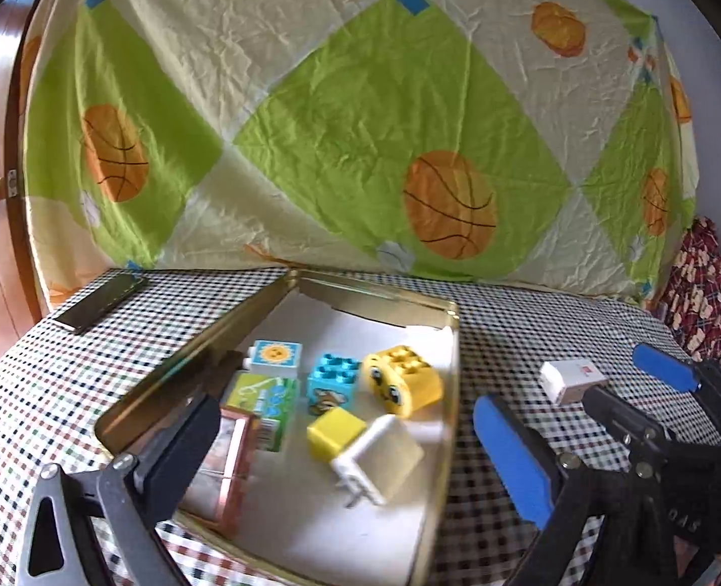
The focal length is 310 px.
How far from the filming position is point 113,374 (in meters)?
0.21

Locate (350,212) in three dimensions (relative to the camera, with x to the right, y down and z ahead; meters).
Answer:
(-0.013, -0.111, 0.416)

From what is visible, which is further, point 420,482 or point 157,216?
point 157,216

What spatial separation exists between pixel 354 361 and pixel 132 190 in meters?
0.41

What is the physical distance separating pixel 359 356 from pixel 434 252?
230 mm

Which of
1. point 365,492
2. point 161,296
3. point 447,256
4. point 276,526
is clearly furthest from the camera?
point 447,256

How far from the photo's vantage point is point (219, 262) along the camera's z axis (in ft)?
1.42

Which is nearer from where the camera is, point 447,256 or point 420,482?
point 420,482

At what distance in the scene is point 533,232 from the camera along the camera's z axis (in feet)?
1.45

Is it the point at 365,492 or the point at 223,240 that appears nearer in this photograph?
the point at 365,492

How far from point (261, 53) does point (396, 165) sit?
240 millimetres

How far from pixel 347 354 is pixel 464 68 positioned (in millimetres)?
405

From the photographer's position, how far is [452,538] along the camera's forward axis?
0.446ft

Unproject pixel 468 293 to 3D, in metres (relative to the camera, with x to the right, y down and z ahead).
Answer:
(0.171, 0.000, 0.466)

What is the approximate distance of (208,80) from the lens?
29.8 cm

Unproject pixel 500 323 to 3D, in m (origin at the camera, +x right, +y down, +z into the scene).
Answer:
(0.192, 0.040, 0.390)

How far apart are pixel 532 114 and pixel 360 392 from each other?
1.501 feet

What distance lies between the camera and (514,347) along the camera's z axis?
0.34 m

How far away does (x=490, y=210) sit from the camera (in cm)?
42.0

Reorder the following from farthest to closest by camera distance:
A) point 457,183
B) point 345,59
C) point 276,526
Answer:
1. point 457,183
2. point 345,59
3. point 276,526

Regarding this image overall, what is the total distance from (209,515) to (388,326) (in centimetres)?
26.6

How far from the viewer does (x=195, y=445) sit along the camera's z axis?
0.258 feet

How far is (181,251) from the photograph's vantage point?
40.3 centimetres
